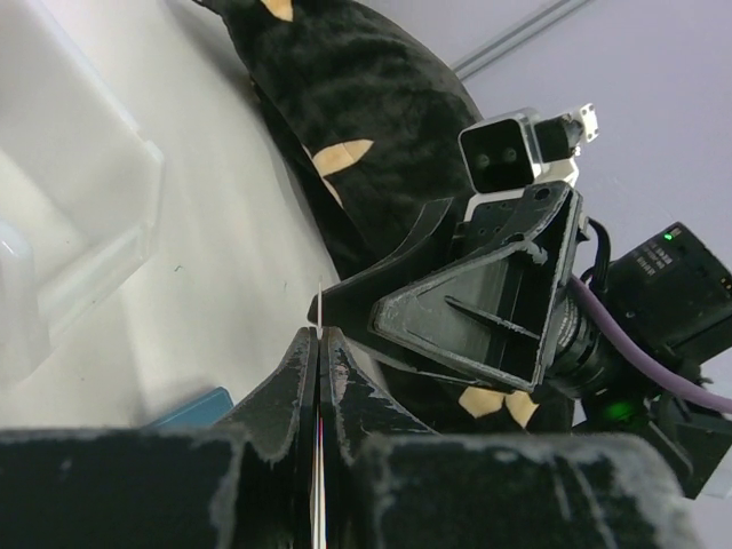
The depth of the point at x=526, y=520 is 1.2 in.
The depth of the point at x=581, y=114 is 11.1 in.
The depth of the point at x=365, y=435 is 2.8 in.
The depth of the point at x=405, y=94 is 21.7 in.
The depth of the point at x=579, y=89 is 31.8 in.
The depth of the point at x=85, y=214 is 11.0 in.
